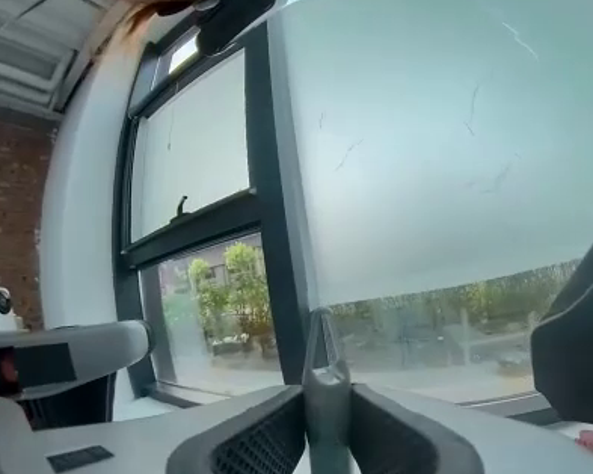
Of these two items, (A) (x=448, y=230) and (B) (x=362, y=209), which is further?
(B) (x=362, y=209)

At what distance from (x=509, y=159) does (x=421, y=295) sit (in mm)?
421

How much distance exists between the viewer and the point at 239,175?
74.6 cm

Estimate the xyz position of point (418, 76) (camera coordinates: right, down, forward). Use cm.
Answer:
(33.8, -49.2, 55.5)

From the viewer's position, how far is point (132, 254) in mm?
992

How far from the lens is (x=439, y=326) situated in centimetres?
44.8

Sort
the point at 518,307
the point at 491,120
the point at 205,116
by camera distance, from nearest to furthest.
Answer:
the point at 518,307 < the point at 491,120 < the point at 205,116

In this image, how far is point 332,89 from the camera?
67.8 centimetres

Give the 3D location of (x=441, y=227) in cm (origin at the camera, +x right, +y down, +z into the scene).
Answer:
(34.6, -3.3, 48.1)

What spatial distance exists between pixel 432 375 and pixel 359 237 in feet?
1.32

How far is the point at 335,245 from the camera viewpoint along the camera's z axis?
602mm

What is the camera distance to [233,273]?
0.74 metres

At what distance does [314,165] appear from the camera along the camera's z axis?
66.7 centimetres

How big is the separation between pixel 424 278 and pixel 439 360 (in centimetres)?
21.1

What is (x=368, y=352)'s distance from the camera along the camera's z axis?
51.9 cm

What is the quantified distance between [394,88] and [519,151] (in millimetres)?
390

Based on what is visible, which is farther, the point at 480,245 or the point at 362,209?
the point at 362,209

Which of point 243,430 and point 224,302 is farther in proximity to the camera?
point 224,302

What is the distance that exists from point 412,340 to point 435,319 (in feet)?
0.26

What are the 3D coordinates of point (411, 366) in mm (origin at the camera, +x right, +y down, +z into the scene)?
(283, 321, 462)

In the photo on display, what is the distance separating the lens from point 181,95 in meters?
1.03

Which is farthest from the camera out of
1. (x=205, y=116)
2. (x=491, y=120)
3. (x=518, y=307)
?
(x=205, y=116)

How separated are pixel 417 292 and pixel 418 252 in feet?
0.32
